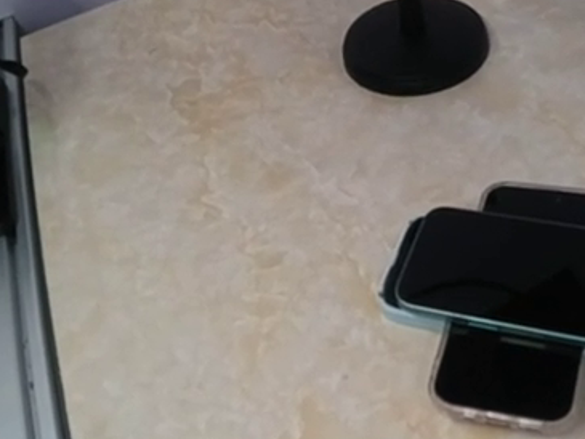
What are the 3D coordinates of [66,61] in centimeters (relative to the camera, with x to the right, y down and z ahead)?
(-20.2, -13.9, 71.4)

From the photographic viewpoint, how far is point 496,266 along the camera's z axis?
0.427m

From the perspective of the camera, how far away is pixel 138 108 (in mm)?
641

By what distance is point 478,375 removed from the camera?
39.4 centimetres

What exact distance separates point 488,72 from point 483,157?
9.0cm

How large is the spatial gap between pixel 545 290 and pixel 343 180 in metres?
0.172

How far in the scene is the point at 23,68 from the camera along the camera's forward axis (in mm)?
658

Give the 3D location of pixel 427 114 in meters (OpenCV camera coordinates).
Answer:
(0.094, -0.073, 0.563)

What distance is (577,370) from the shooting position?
0.381 m

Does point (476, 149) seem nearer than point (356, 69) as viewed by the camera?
Yes

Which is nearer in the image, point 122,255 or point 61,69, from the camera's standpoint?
point 122,255

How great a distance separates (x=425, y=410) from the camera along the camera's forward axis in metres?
0.411

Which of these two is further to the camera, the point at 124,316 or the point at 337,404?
the point at 124,316

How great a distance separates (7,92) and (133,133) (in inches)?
5.98

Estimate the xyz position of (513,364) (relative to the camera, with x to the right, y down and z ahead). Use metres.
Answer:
(0.109, 0.073, 0.393)

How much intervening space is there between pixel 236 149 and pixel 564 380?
0.963ft

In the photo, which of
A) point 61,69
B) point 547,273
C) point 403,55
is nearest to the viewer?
point 547,273

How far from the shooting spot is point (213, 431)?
0.431 m

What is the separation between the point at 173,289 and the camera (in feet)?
1.658

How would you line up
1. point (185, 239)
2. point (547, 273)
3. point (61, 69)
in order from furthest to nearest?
point (61, 69)
point (185, 239)
point (547, 273)

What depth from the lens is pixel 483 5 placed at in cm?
63.9

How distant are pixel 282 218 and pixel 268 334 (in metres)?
0.089

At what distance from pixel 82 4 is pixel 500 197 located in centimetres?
53.0
